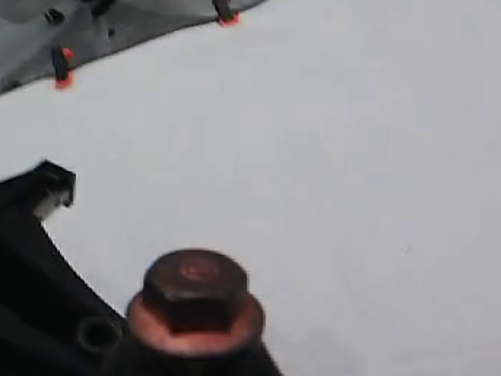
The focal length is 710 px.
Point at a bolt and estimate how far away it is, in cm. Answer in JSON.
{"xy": [194, 286], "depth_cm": 9.2}
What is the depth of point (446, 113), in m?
0.532
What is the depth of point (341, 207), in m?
0.502
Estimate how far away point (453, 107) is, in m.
0.534
